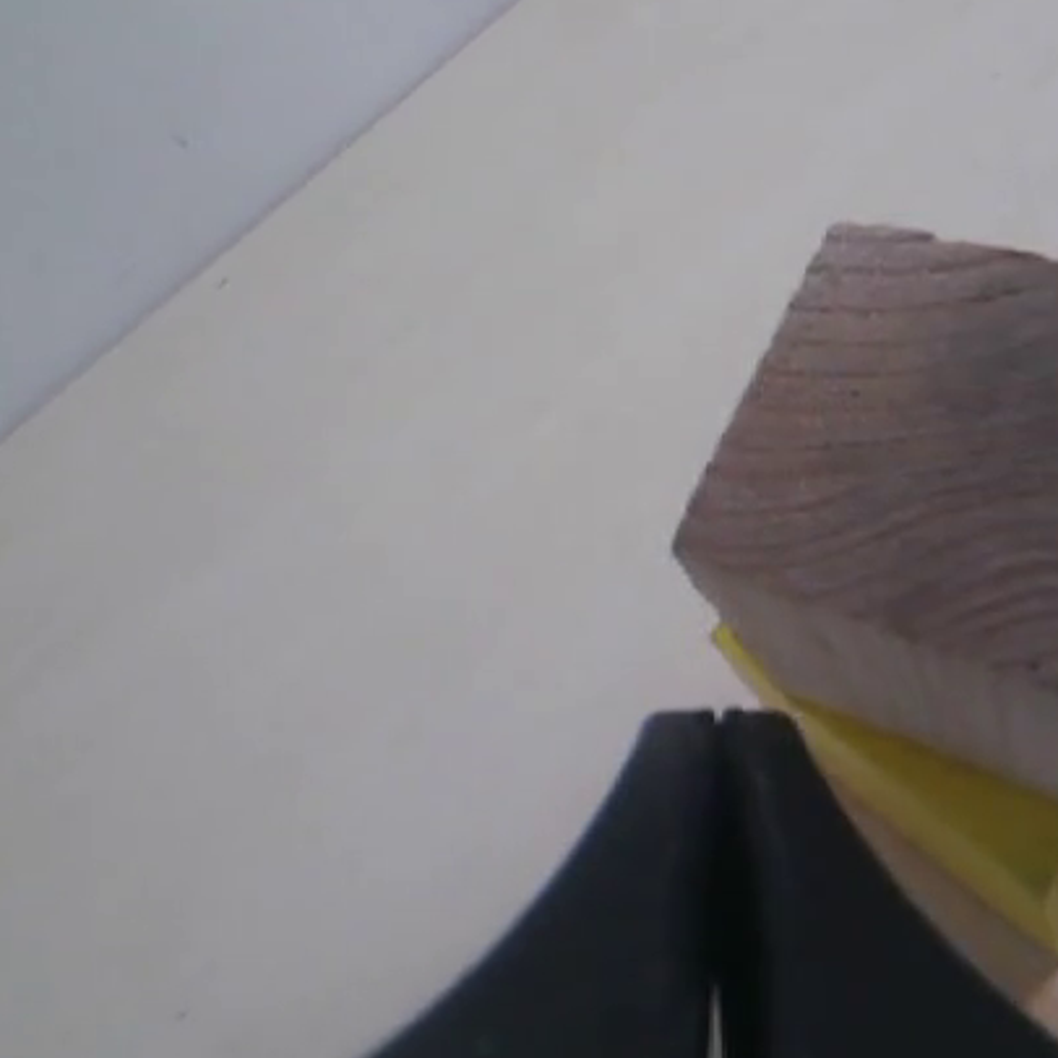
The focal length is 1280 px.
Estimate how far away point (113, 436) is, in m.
0.455
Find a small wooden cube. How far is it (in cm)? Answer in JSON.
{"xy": [949, 509], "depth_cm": 13.8}
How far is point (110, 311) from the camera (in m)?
0.476
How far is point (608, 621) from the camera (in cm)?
36.2
